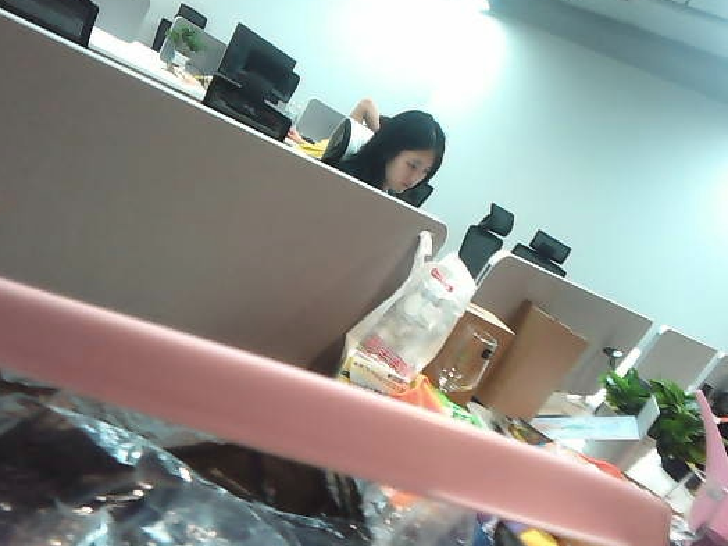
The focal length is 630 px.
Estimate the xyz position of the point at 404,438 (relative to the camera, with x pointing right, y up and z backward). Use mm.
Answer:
(7, -27, -103)

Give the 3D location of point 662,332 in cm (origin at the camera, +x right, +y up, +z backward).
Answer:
(111.5, -22.5, -237.0)

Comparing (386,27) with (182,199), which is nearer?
(182,199)

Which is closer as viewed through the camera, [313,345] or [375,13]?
[313,345]

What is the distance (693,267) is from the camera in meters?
4.432

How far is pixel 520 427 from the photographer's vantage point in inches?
47.68

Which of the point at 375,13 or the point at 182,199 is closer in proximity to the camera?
the point at 182,199

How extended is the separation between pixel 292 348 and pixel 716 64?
488.8cm

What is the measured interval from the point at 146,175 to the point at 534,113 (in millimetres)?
5101

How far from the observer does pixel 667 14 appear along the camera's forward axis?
440.1cm

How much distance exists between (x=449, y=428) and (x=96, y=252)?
0.585 meters

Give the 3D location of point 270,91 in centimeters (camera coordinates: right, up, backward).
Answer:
(-47.4, 91.9, -321.9)

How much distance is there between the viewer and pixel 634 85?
4938 millimetres

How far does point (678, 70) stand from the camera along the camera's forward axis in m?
4.798

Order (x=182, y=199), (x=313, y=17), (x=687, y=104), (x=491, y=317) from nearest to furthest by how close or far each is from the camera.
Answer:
(x=182, y=199) → (x=491, y=317) → (x=687, y=104) → (x=313, y=17)

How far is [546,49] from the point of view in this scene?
5373 millimetres

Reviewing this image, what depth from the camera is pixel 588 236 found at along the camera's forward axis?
4816mm

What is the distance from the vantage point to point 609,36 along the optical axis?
5.125 metres

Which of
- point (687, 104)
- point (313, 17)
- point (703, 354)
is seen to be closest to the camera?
point (703, 354)

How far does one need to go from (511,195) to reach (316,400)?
5286 mm

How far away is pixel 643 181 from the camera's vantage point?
4724 millimetres

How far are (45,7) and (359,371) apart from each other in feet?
8.701

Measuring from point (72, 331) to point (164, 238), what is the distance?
1.926 ft
